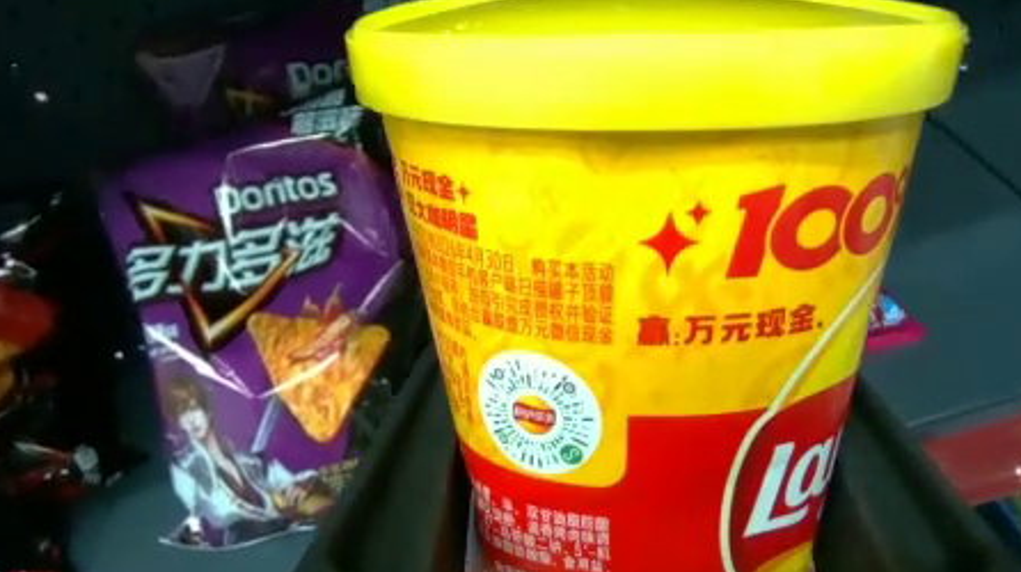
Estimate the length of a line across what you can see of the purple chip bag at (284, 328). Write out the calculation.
Real size ≈ 12.6 cm
Edges: (149, 354), (379, 311)
Apparent size = √((379 - 149)² + (354 - 311)²) = 234 px
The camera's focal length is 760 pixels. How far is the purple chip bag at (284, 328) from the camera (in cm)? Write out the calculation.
Distance from the camera = focal length · real size / apparent size = 760 · 12.6 / 234 = 40.9 cm
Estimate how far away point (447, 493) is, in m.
0.088
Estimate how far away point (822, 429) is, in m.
0.083
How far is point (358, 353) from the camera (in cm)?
39.0
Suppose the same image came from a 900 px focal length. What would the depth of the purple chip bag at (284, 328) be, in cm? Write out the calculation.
Distance from the camera = focal length · real size / apparent size = 900 · 12.6 / 234 = 48.5 cm
